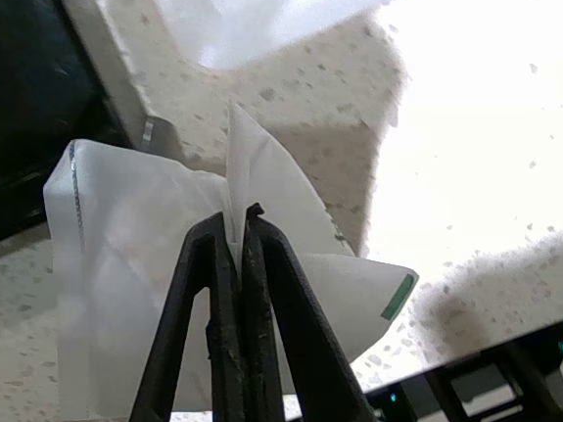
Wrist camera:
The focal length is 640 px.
<question>What's the spatial distance between the spot at pixel x=430, y=293 and the spot at pixel x=425, y=160, in inches? Use a full sentence.</question>
<answer>The distance of the spot at pixel x=430, y=293 from the spot at pixel x=425, y=160 is about 1.9 in.</answer>
<question>What's the spatial distance between the spot at pixel x=409, y=349 and the spot at pixel x=427, y=230, in inches? Use a full sentence.</question>
<answer>The distance of the spot at pixel x=409, y=349 from the spot at pixel x=427, y=230 is about 1.9 in.</answer>
<question>What's the spatial distance between the spot at pixel x=436, y=199 and the spot at pixel x=466, y=334, in inches? Use a full sentence.</question>
<answer>The distance of the spot at pixel x=436, y=199 from the spot at pixel x=466, y=334 is about 2.2 in.</answer>
